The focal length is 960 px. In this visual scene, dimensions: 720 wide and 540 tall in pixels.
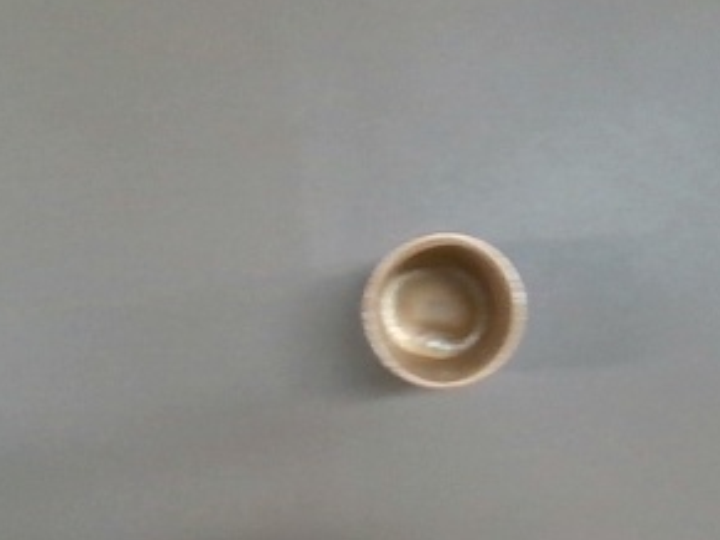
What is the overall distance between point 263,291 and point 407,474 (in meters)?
0.15

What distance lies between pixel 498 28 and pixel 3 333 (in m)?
0.37

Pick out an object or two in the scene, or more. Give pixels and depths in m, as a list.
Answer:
- orange cup (446, 313): 0.596 m

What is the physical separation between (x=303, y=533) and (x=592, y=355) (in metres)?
0.22

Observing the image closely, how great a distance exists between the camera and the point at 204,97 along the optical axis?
0.63 m

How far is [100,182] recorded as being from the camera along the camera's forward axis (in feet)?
2.07

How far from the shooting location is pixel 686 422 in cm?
60.2

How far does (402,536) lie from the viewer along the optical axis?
612mm

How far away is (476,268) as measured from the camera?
0.56 metres

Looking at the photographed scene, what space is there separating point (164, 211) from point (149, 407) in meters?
0.13

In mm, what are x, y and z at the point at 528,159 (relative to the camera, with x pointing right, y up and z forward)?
(107, 69, 613)

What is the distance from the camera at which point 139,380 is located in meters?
0.63

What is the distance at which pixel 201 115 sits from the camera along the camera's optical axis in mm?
627

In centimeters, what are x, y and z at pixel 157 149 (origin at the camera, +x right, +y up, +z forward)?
(-12.7, 7.4, 62.9)

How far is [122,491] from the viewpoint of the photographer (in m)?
0.62
